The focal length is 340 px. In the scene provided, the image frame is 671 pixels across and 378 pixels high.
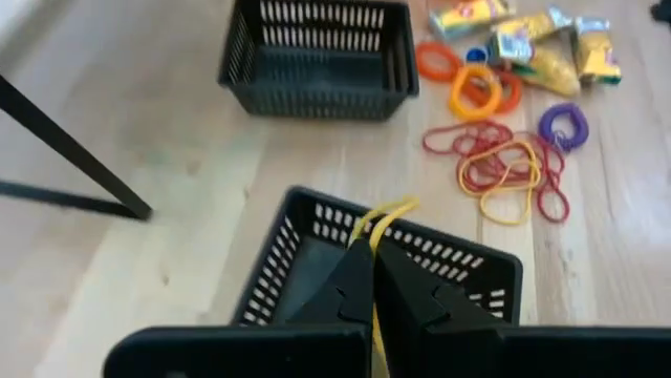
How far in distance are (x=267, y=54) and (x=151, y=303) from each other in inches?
9.67

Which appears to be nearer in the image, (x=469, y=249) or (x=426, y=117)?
(x=469, y=249)

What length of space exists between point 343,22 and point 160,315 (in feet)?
0.95

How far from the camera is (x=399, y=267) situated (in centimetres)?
8.4

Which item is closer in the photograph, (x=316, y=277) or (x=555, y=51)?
(x=316, y=277)

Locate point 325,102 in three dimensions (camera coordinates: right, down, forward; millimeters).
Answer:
(-10, -73, 278)

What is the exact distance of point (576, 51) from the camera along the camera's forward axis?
365 millimetres

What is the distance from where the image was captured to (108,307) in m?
0.23

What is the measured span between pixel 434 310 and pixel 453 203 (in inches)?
9.26

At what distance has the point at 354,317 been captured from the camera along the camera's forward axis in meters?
0.06

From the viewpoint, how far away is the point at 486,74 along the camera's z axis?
1.056ft

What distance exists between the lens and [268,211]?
269mm

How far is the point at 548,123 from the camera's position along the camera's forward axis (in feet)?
1.06

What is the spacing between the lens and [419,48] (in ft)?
1.17

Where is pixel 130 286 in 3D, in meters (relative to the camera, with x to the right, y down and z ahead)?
(-0.146, 0.066, 0.237)

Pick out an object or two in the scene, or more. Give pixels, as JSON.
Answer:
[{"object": "yellow rubber band", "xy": [384, 223]}]

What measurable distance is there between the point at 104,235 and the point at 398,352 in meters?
0.26

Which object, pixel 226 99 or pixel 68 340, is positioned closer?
pixel 68 340
